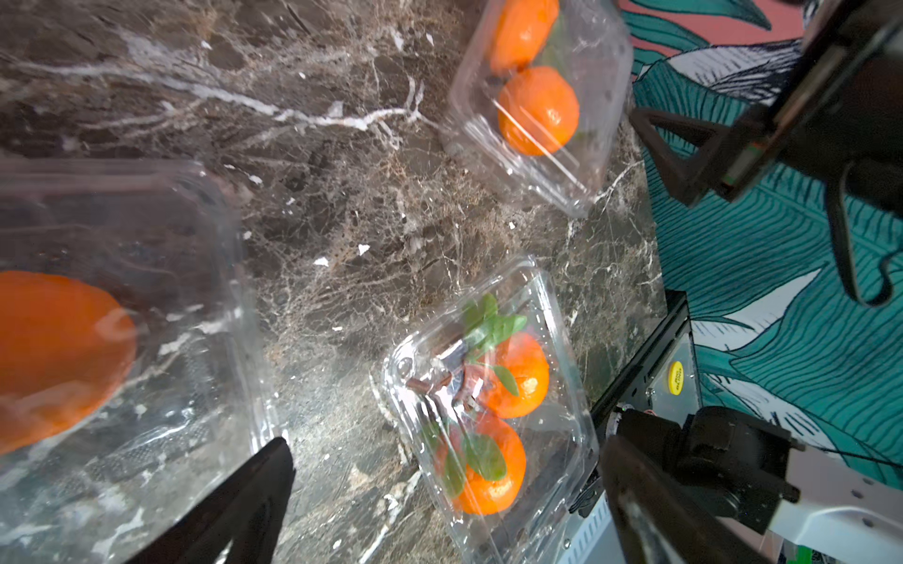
offset from gripper axis to the container at (481, 473) (mm; positive means left and up): [-23, -95]
required lateral move for the orange at (525, 30): right
the orange at (525, 30) camera range (mm): 229
vertical error from the tool axis to the orange at (525, 30), wrist view (mm; count up as positive): 132
end effector approach offset of the container at (481, 473) (mm): 55
